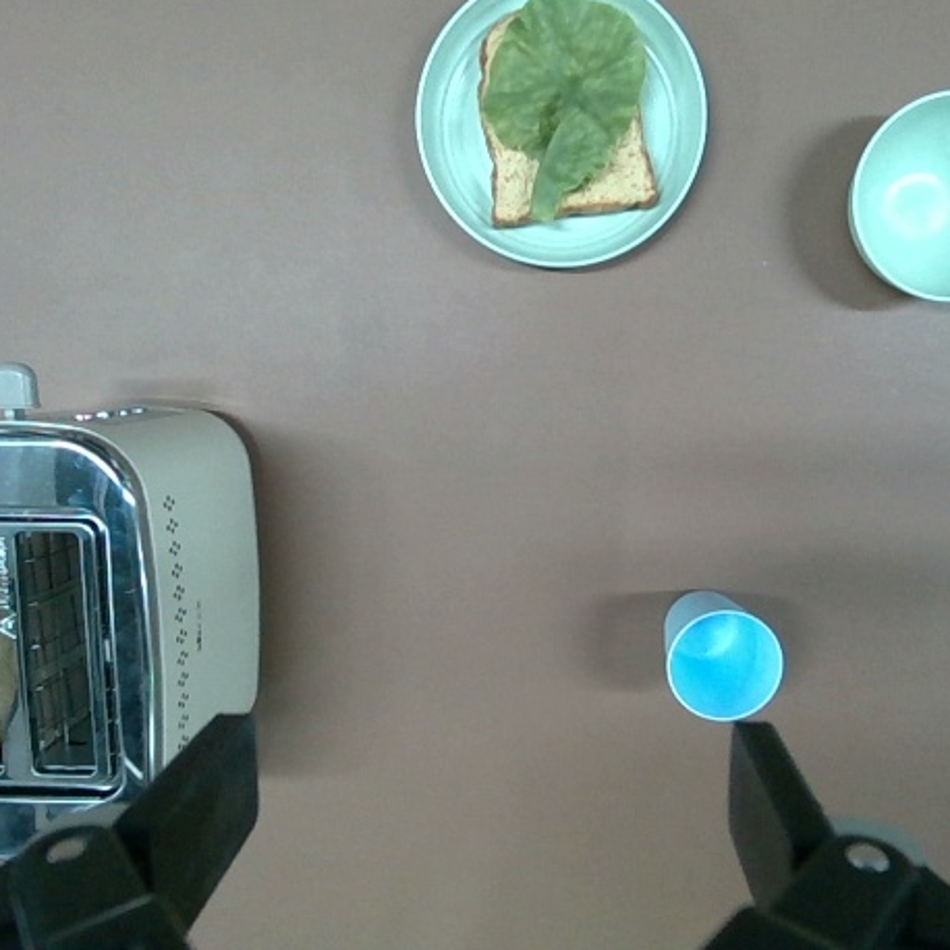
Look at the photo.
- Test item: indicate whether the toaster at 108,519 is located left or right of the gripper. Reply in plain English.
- It's left for the toaster at 108,519.
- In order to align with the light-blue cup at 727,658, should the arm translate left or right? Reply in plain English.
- The light-blue cup at 727,658? right.
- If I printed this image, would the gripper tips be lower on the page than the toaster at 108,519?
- Yes.
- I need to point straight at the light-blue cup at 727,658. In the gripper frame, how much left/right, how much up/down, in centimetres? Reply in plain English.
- Move the gripper 14.1cm right and 11.7cm down.
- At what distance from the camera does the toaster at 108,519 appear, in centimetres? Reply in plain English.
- Roughly 42.9cm from the viewpoint.
